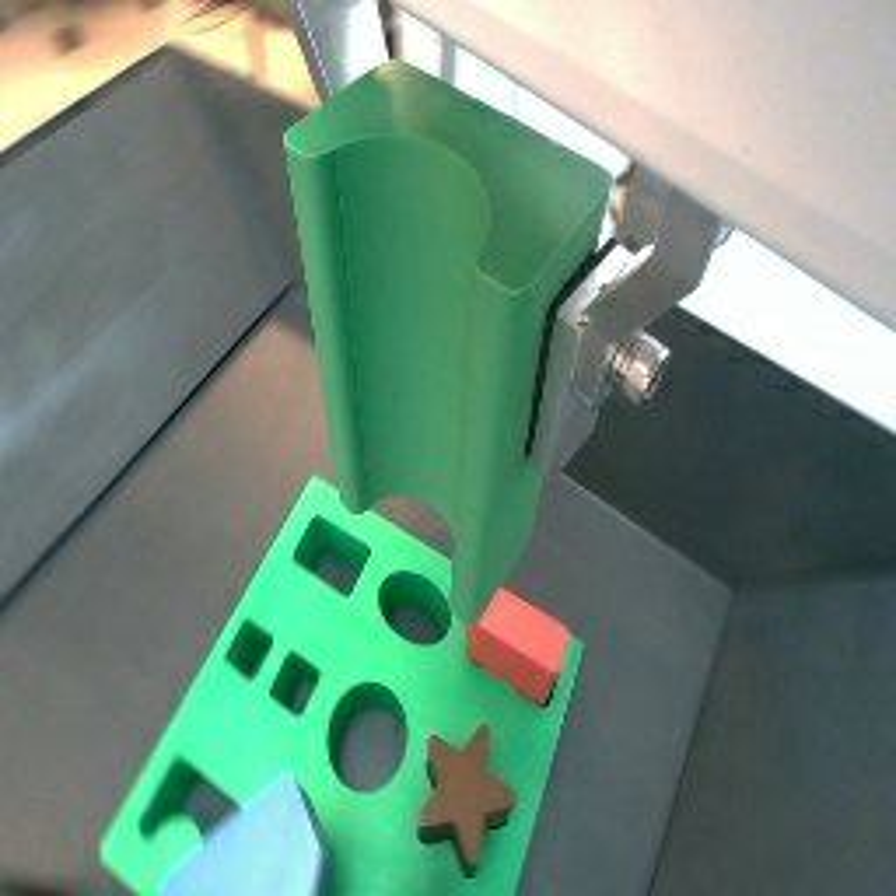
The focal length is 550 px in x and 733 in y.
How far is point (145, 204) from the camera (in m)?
0.52
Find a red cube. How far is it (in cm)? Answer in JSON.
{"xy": [519, 638], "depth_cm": 33.2}
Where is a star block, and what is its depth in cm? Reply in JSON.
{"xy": [460, 799], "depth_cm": 29.3}
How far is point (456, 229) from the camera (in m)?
0.12
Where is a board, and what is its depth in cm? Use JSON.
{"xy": [218, 743], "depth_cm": 35.3}
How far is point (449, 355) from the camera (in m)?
0.15
